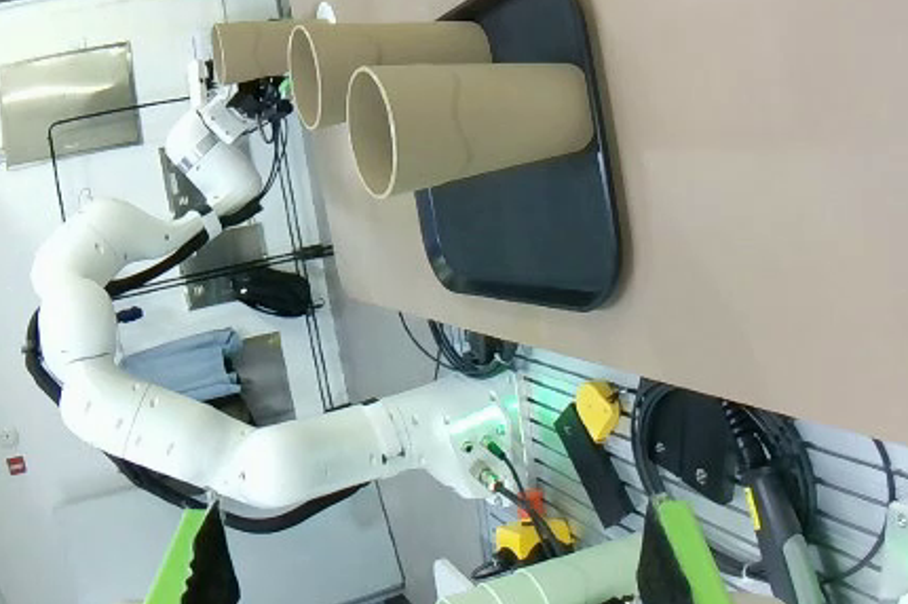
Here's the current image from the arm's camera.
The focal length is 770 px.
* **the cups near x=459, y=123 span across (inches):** 3
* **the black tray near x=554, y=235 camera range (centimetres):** 61
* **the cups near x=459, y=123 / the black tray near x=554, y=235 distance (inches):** 7
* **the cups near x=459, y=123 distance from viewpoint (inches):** 18
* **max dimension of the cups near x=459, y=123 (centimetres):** 17
